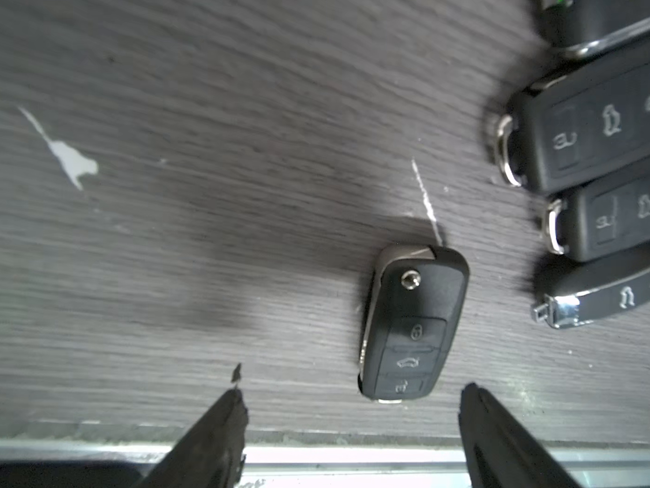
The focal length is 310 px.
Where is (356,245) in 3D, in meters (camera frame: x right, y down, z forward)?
(0.011, 0.000, 0.107)

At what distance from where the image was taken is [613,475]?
8.41 inches

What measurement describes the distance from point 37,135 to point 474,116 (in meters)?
0.119

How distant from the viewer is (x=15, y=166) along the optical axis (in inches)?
3.37

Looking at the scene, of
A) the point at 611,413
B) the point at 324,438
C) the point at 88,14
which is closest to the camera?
the point at 88,14

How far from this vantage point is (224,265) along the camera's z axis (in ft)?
0.344

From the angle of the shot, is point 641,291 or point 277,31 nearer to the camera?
point 277,31

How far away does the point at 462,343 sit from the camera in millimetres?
134

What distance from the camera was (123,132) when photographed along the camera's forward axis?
0.085 m

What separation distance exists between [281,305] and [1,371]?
92mm

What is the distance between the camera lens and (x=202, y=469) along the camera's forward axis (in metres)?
0.076

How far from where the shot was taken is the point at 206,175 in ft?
0.301

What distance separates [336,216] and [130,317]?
75 mm

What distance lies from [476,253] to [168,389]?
12.6 centimetres

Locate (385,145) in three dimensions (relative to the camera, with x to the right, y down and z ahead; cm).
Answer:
(1.9, -2.8, 9.4)

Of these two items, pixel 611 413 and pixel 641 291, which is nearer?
pixel 641 291

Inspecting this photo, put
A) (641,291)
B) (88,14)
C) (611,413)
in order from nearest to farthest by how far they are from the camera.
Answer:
(88,14) → (641,291) → (611,413)

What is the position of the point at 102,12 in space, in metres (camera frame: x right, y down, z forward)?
(-0.050, -0.050, 0.074)

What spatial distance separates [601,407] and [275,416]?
187mm

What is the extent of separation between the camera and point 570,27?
2.85 inches

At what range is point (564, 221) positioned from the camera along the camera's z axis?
10.0 centimetres

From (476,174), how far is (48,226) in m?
0.129

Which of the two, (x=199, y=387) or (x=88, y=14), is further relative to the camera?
(x=199, y=387)
